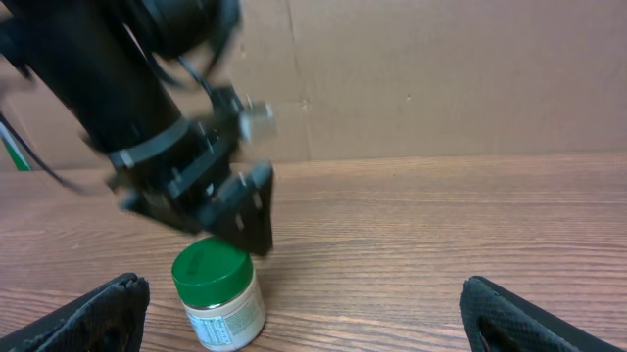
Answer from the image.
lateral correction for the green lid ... left
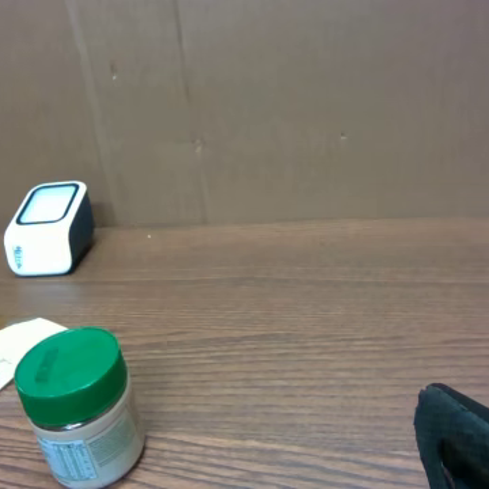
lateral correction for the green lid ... left
